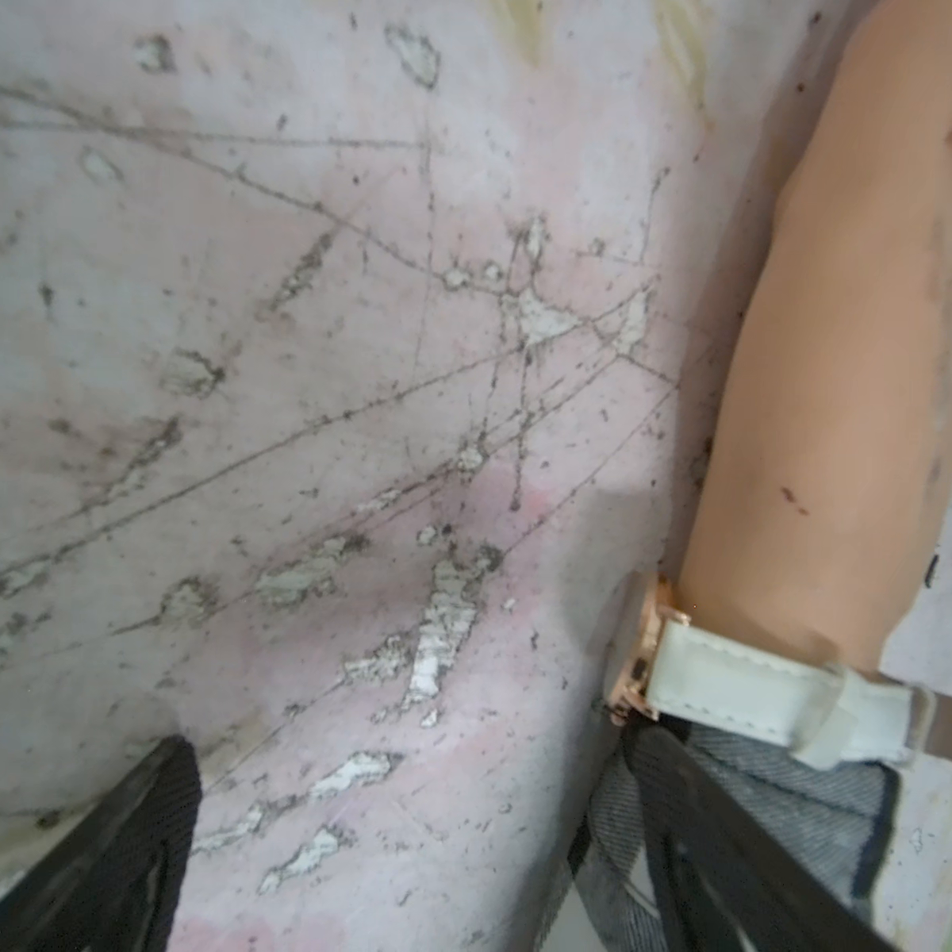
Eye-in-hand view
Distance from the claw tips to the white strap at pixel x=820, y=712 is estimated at 8.4 cm.
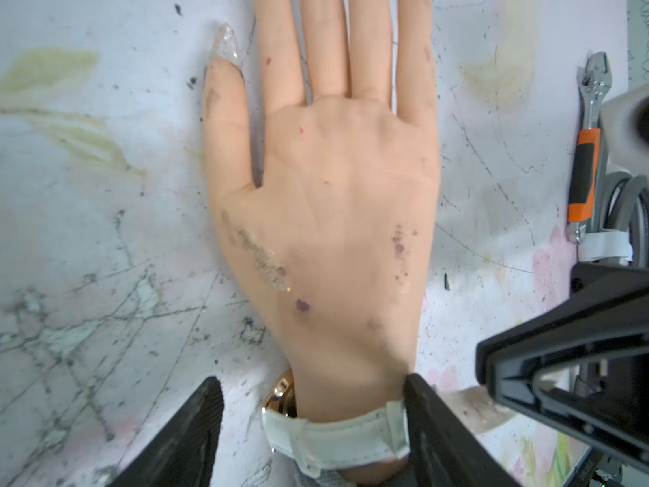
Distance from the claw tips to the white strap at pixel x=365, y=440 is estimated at 2.7 cm.
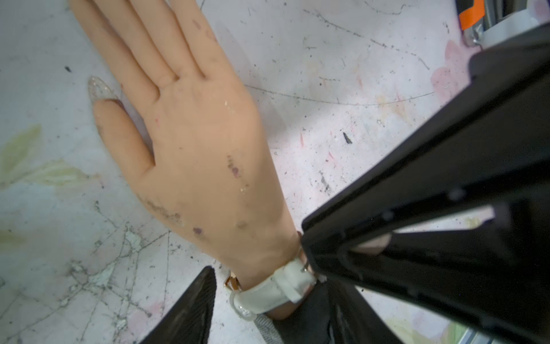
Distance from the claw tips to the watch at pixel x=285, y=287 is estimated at 0.8 cm.
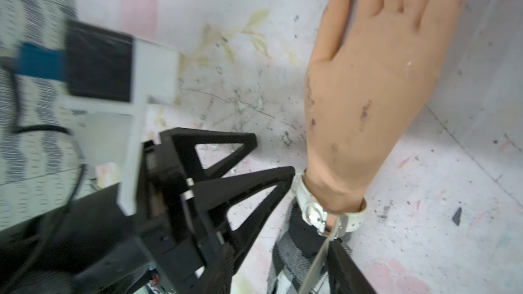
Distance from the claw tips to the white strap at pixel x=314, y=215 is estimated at 5.0 cm.
